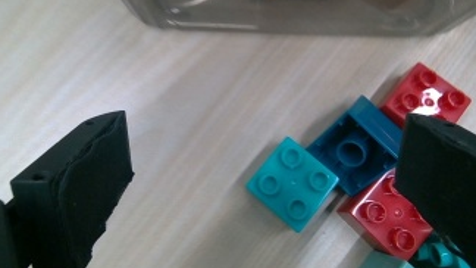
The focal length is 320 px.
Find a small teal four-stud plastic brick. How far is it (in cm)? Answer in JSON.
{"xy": [293, 183], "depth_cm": 14.6}
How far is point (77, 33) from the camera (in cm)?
18.9
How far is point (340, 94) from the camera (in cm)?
17.8
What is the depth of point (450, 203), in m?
0.075
